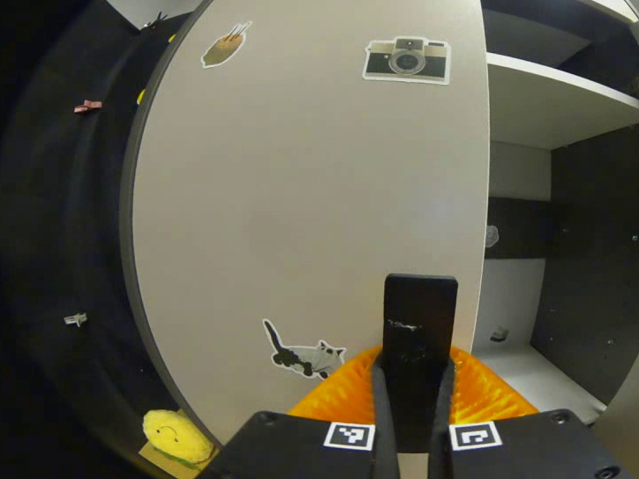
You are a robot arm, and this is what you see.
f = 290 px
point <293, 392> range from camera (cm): 18.0
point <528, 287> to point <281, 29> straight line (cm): 53.8
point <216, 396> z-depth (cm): 20.3
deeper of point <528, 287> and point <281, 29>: point <528, 287>
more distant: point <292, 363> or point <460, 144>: point <292, 363>
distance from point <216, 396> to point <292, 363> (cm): 10.4
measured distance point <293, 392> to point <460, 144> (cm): 21.8
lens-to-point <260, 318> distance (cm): 17.4
